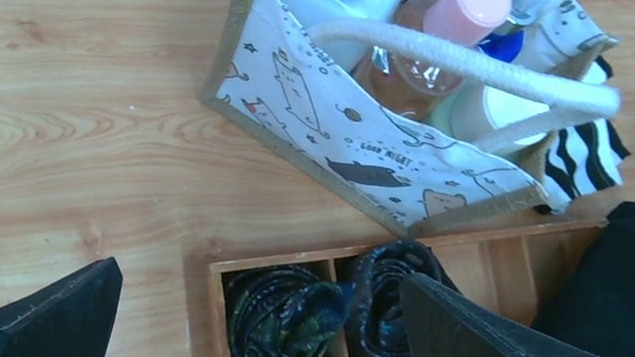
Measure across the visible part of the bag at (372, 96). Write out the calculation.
Actual size ~ 25.3 cm
Edge pixels: (233, 121), (595, 58)
Apparent size = sqrt((595 - 233)**2 + (121 - 58)**2) = 367 px
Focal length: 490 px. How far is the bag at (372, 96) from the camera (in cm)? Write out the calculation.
Depth = focal length * actual size / apparent size = 490 * 25.3 / 367 = 33.8 cm
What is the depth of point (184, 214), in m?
0.383
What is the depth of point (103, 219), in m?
0.369
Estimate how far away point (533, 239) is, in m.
0.432
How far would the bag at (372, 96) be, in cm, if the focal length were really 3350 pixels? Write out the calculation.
Depth = focal length * actual size / apparent size = 3350 * 25.3 / 367 = 230.9 cm
